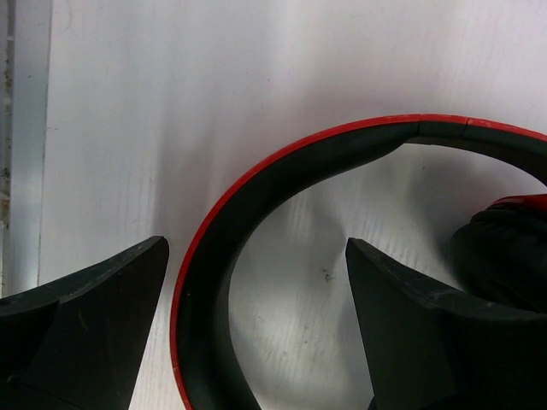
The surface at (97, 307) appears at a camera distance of 9.3 cm.
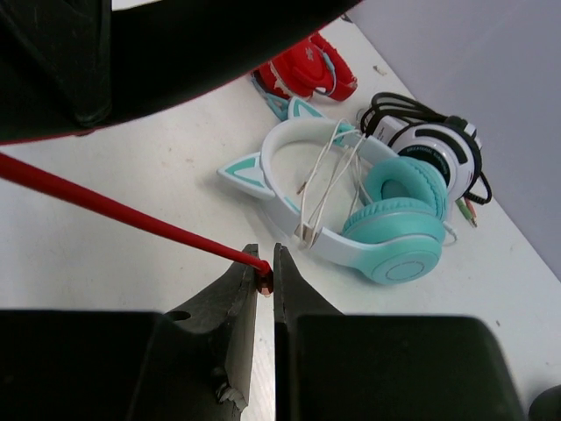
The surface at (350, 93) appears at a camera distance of 47.0 cm.
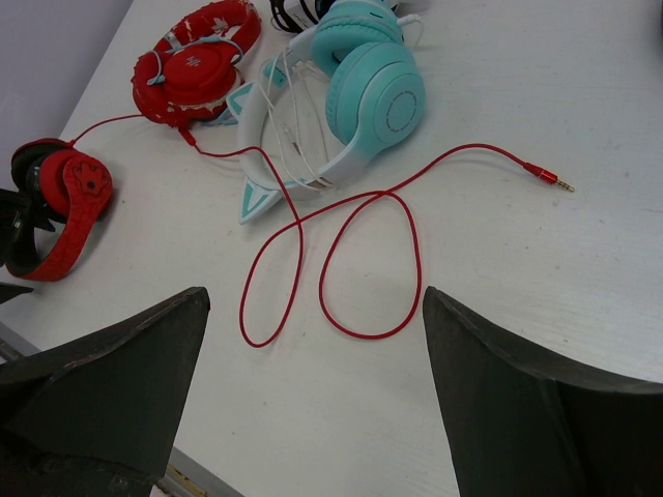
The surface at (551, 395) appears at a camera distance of 6.8 cm.
